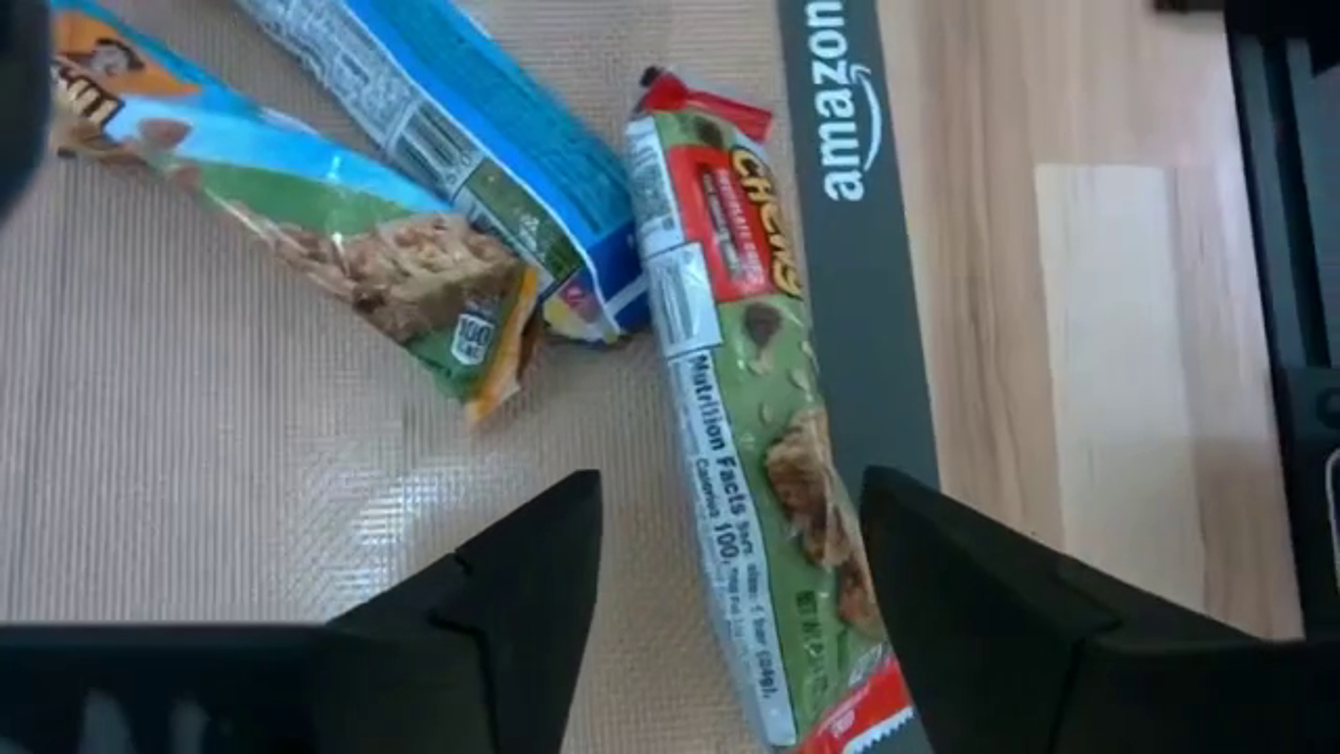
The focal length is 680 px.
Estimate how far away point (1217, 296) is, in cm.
15.9
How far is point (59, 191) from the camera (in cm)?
14.7
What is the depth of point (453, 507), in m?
0.14
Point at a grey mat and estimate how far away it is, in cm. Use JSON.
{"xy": [254, 482], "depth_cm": 14.1}
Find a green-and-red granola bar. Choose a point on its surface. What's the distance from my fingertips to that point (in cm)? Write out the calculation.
Where the fingertips would meet: pixel (738, 502), depth ≈ 11.0 cm
Green-and-red granola bar: pixel (738, 398), depth ≈ 12.3 cm
Forward = object depth - fingertip depth = 12.3 - 11.0 = 1.3 cm
Right of the fingertips ≈ 0.1 cm
Down from the fingertips ≈ -1.6 cm
Distance = √(forward² + right² + down²) = √(1.3² + 0.1² + (-1.6)²) = 2.1 cm
